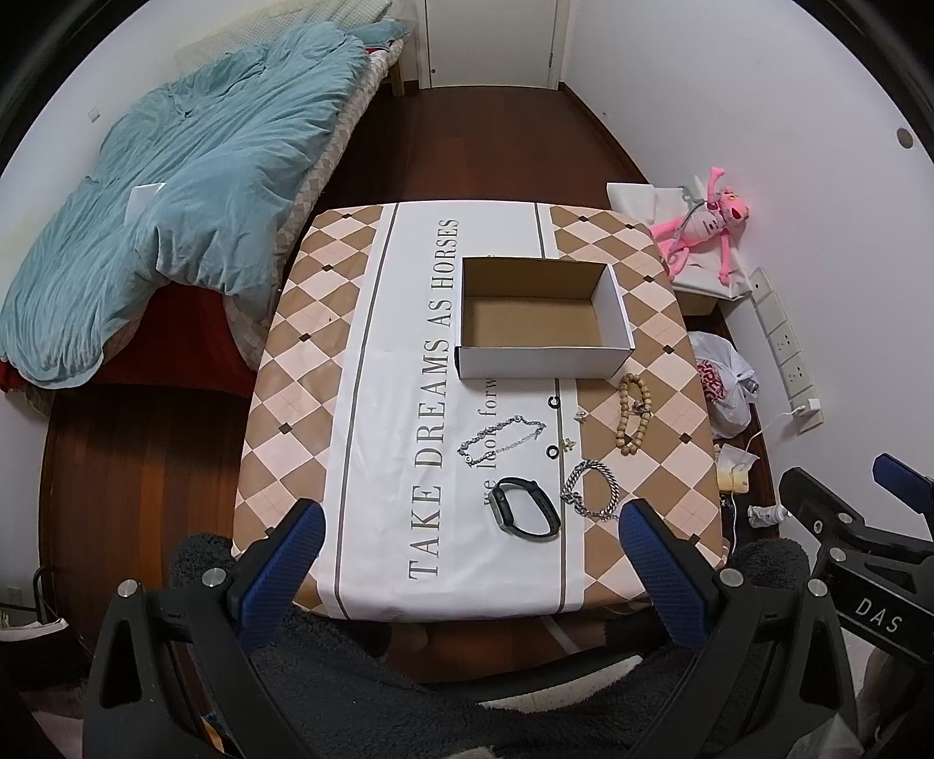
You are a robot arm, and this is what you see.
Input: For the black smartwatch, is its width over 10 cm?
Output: No
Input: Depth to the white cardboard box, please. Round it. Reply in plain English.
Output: 43 cm from the camera.
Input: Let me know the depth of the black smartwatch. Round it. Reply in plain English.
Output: Roughly 35 cm from the viewpoint.
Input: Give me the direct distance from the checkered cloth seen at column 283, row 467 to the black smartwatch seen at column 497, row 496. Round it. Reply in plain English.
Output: About 23 cm, straight-line.
